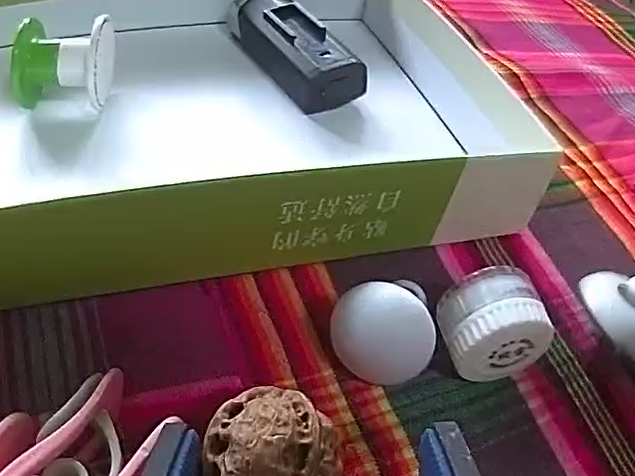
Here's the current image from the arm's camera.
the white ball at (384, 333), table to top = 2.3 cm
